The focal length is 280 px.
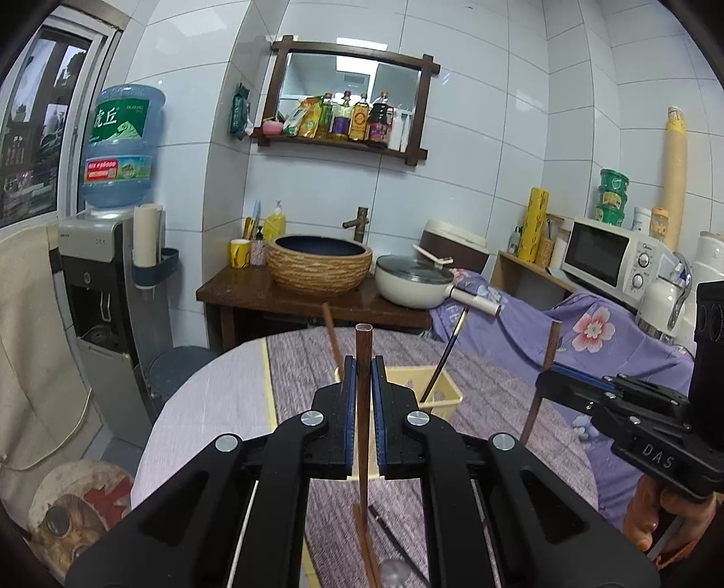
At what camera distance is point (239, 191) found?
1067mm

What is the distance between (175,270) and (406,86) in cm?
123.2

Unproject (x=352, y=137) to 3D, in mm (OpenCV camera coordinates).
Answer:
(-40, -638, 1028)

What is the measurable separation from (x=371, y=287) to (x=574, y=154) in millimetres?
1199

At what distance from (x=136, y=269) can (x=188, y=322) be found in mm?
359

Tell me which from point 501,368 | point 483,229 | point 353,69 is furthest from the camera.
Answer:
point 483,229

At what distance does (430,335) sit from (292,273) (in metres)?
0.50

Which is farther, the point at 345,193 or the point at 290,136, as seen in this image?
the point at 345,193

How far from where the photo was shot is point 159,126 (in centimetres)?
61.8

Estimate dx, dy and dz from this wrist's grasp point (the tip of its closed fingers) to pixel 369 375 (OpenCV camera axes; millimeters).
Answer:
(3, 2, -10)

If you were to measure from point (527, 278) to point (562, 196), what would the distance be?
1.565ft

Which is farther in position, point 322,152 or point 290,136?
point 322,152

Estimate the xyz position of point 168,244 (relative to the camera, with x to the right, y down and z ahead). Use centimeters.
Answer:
(-68.2, -16.6, 79.9)

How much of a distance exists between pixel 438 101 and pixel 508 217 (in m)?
0.69

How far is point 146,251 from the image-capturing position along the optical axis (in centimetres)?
59.5

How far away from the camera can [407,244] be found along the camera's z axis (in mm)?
1293

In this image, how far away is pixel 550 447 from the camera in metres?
0.38

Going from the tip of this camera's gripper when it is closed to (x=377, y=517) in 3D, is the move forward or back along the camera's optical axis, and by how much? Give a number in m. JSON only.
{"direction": "forward", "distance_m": 0.135}

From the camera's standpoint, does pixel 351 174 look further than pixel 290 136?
Yes

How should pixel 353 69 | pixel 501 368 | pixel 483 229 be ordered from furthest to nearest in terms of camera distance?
pixel 483 229 → pixel 353 69 → pixel 501 368

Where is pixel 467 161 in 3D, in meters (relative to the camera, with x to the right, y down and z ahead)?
(0.507, -0.626, 1.166)

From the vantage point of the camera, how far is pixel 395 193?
1204 millimetres

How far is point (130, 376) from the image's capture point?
2.084ft

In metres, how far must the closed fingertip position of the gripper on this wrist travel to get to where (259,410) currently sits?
0.37

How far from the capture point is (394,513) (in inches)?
10.80

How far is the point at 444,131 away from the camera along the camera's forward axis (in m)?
1.11

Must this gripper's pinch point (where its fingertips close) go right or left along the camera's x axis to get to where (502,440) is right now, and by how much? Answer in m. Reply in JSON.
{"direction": "right", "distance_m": 0.041}
